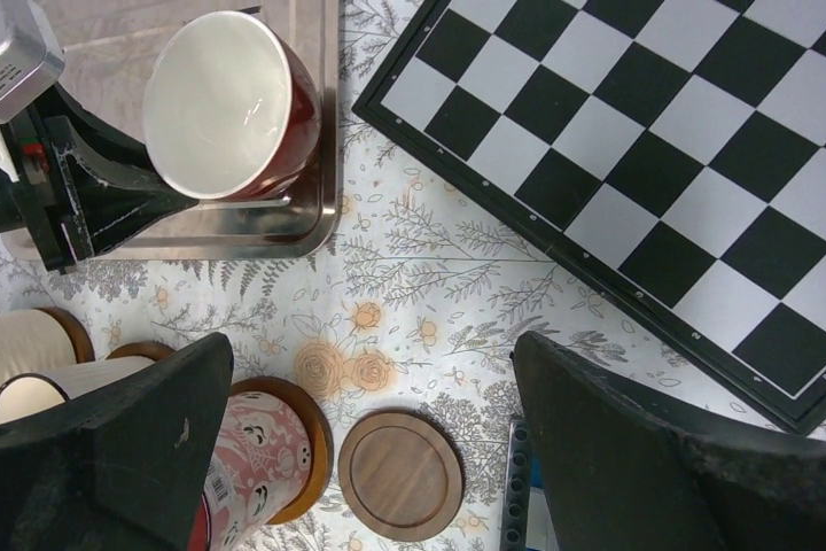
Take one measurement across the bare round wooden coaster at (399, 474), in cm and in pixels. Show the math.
Actual size ≈ 8.8 cm
Edge pixels: (339, 474), (464, 474)
Size in the image = 464 − 339 = 125 px
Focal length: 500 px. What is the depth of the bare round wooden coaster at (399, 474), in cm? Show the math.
Distance from the camera = focal length × actual size ÷ size in the image = 500 × 8.8 ÷ 125 = 35.2 cm
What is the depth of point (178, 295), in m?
0.41
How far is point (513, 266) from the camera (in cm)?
31.8
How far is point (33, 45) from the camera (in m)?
0.19
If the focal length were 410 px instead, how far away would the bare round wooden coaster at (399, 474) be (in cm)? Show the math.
Distance from the camera = focal length × actual size ÷ size in the image = 410 × 8.8 ÷ 125 = 28.9 cm
